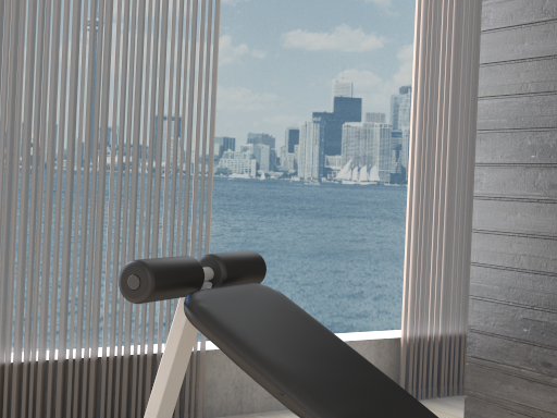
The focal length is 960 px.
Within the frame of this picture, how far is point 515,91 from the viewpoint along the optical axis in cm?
346

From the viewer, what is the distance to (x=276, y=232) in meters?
32.9

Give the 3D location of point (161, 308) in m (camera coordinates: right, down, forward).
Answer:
(-0.42, 0.36, 3.51)

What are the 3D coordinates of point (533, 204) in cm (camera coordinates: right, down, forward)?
(90, -2, 337)

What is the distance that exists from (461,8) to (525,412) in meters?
1.78

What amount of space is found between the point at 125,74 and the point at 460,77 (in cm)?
154

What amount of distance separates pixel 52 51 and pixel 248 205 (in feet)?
97.0

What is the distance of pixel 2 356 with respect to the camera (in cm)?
326

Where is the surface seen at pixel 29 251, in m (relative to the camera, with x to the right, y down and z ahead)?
(-0.82, 0.14, 3.26)

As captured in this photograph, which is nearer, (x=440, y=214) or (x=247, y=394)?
(x=247, y=394)

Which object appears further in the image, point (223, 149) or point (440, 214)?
point (223, 149)

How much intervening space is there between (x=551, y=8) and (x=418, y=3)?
0.83 metres

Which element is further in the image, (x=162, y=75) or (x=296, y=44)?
(x=296, y=44)

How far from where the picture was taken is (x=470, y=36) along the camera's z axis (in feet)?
13.8

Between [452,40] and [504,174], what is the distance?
89 centimetres

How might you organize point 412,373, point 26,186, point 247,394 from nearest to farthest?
point 26,186, point 247,394, point 412,373

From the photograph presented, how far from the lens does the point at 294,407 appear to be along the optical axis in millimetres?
1704

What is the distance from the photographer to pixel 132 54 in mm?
3410

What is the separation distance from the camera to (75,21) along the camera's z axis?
3305 mm

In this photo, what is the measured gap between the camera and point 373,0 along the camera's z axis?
32.7m

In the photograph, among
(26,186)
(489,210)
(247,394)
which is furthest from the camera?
(247,394)

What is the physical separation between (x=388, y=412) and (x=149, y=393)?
6.01 ft

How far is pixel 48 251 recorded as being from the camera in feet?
10.9
